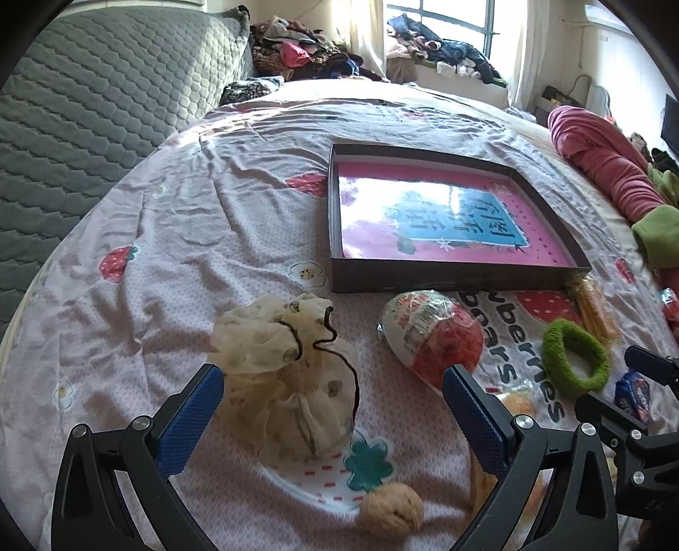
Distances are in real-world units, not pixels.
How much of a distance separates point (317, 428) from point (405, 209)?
244 millimetres

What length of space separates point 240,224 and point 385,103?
2.174 ft

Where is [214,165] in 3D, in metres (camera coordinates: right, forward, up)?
(-0.192, 0.351, 0.199)

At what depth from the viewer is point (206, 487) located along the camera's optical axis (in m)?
0.107

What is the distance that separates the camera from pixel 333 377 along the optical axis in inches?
5.33

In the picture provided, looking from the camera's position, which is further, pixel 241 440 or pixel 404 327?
pixel 404 327

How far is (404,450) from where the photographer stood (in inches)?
5.09

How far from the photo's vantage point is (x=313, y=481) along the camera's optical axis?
0.389ft

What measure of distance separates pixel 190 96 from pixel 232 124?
420mm

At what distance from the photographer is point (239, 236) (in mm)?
246

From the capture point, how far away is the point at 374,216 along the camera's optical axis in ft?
0.881

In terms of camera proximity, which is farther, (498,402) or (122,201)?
(122,201)

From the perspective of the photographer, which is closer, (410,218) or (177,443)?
(177,443)

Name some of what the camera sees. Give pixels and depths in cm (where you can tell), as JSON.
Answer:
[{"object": "tan walnut", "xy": [391, 509], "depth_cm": 9.2}, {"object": "black cord", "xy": [356, 385]}]

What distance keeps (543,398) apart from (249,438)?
20.9 centimetres

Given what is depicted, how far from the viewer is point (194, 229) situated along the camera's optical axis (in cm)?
25.5

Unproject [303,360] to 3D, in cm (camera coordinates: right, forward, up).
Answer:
(-1.7, 13.0, -3.6)

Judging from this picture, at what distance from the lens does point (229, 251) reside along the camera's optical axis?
23.3 centimetres
